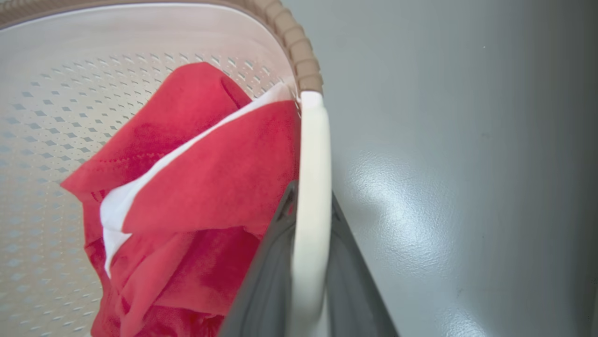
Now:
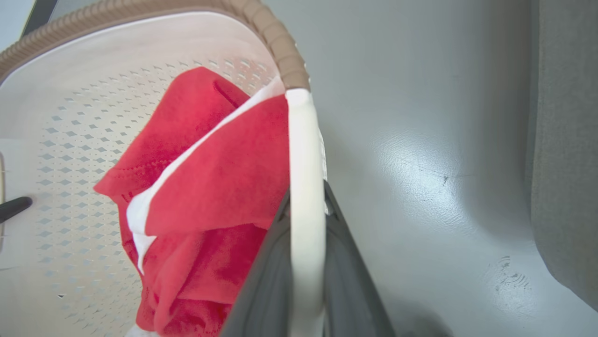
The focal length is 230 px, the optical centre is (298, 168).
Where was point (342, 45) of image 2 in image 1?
[330, 65]
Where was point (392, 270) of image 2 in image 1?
out of view
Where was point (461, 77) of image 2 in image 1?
[531, 142]
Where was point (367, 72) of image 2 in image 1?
[368, 114]
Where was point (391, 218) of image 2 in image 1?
out of view
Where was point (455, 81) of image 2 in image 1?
[520, 146]
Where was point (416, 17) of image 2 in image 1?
[456, 31]
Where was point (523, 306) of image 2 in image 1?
out of view
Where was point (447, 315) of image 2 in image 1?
out of view
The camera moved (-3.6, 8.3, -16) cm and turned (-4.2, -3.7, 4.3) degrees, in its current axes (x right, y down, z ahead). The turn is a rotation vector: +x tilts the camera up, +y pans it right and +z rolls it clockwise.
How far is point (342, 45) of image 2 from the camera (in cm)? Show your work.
In image 1: (330, 65)
Lens distortion: small
Without the rotation = (330, 65) rotated by (4.2, 3.7, -4.3) degrees = (338, 40)
Parallax in y = 40 - 45 = -5 px, too small to triangulate
Depth by eye ≈ 37.5 cm
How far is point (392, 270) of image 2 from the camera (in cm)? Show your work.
In image 1: out of view, so can't triangulate
Depth by eye ≈ 36.7 cm
